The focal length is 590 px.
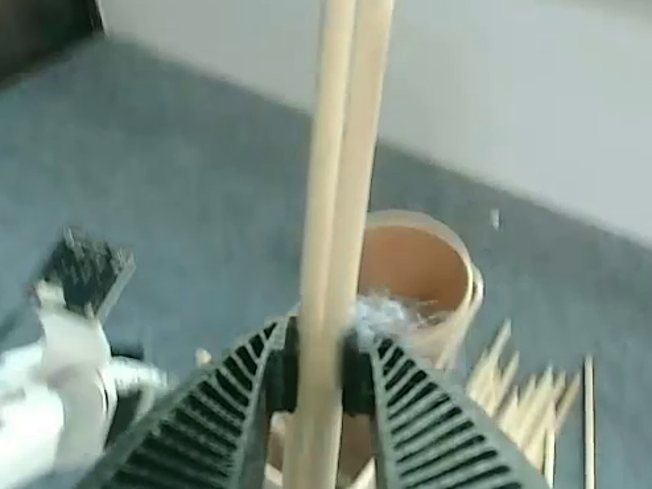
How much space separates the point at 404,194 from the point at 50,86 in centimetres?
42.0

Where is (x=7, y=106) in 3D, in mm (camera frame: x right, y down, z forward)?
(-341, -149, 659)

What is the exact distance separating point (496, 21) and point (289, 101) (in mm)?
258

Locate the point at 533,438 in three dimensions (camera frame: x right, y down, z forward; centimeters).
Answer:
(14.0, 13.0, 39.8)

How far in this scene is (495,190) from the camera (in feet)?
1.81

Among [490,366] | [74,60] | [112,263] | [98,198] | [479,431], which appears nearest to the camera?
[479,431]

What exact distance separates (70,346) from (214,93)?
16.60 inches

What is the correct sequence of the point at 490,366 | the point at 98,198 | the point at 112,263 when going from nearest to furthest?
the point at 112,263, the point at 490,366, the point at 98,198

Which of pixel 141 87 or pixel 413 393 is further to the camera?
pixel 141 87

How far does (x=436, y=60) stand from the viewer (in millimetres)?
542

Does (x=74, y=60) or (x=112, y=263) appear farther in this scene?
(x=74, y=60)

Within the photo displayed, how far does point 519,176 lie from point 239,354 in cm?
51.3

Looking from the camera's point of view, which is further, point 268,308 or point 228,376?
point 268,308

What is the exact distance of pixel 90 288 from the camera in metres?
0.30

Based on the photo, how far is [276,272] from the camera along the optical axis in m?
0.50

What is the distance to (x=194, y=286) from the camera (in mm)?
493

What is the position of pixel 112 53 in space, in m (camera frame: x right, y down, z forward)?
(-0.253, -0.227, 0.721)

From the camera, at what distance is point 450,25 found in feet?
1.67

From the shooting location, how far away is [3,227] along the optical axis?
1.784 ft

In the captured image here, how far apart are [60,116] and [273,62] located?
23.2 cm

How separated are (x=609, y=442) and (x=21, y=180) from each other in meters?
0.55

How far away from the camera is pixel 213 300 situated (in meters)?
0.48

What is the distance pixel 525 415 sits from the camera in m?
0.41
